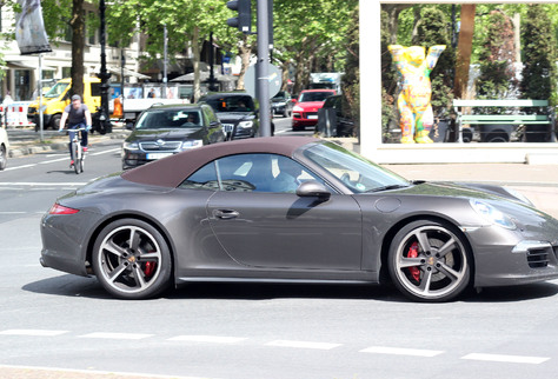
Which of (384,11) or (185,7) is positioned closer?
(384,11)

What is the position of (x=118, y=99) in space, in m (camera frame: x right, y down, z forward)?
(-8.06, -4.52, 58.63)

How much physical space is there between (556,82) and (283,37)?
43.0 metres

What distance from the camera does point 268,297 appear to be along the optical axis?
9.58m

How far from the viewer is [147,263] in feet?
31.0

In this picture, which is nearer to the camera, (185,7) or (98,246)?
(98,246)

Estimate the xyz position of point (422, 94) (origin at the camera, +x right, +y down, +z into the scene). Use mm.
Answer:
(3207, -2125, 26020)

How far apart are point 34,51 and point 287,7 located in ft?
28.7

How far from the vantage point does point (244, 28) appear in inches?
775

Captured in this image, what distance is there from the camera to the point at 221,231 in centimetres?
925

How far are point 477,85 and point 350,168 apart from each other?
58.4 ft

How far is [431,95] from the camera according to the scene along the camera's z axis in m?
26.3

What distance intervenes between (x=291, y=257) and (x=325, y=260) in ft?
0.90

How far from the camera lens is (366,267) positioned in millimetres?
8975

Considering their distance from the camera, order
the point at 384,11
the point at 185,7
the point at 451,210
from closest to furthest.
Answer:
the point at 451,210 < the point at 384,11 < the point at 185,7

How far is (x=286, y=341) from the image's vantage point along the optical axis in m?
7.70

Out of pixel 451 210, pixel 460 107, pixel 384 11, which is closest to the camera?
pixel 451 210

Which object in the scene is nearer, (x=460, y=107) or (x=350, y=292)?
(x=350, y=292)

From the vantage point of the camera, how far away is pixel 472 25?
1061 inches

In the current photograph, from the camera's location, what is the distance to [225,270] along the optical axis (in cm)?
929

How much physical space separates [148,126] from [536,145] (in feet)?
28.2

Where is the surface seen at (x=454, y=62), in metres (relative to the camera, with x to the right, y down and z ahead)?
(4.08, -2.93, 26.85)

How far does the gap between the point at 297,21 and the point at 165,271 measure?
33.1 metres
